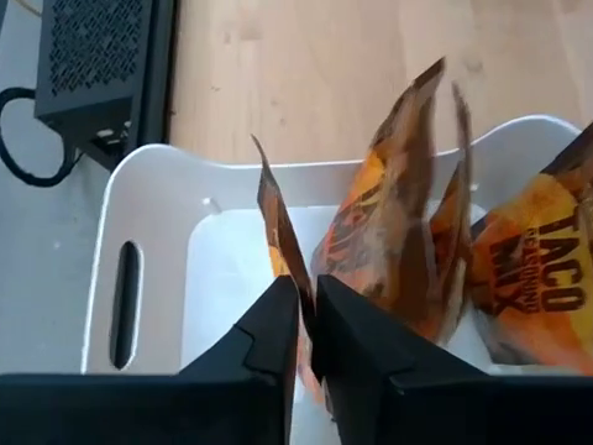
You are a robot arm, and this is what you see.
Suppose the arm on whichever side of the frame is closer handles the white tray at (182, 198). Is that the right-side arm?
No
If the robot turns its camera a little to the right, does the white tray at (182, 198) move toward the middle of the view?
No
